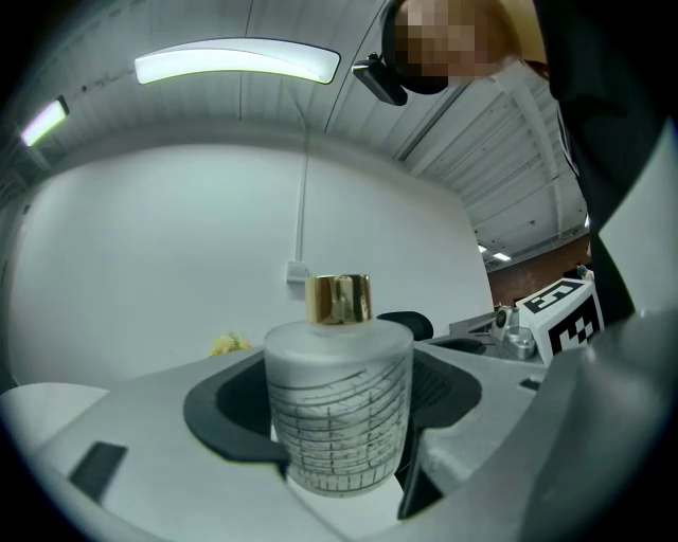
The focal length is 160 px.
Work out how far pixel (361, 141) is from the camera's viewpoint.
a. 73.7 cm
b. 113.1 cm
b
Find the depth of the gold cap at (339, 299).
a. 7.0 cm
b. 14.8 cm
a
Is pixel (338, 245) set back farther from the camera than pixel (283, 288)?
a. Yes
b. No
a
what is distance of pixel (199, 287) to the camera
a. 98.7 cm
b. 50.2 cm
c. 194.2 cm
b
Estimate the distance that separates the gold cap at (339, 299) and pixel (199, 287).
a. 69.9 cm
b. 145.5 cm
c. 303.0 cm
a
